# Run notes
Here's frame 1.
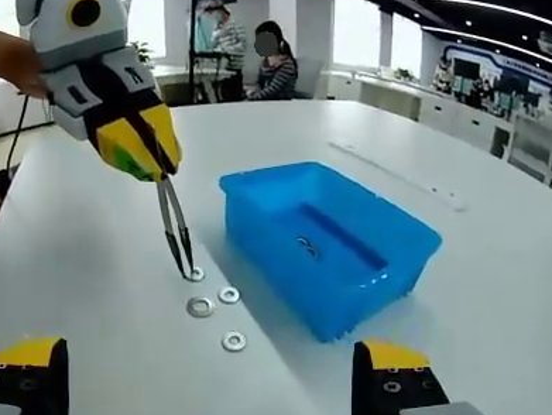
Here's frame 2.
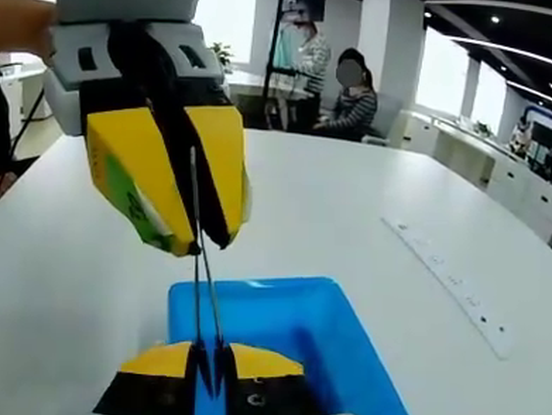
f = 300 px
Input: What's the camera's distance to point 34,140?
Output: 2.283 meters
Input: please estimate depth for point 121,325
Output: 0.191 meters
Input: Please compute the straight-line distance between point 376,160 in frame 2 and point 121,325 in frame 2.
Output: 0.736 meters
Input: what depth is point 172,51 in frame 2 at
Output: 0.115 meters
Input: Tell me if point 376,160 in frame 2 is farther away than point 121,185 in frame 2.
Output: yep
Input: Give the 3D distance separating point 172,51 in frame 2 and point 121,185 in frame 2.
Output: 0.075 meters
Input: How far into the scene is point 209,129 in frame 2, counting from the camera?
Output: 0.093 meters
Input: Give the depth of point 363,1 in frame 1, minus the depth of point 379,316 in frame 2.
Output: 4.456 meters
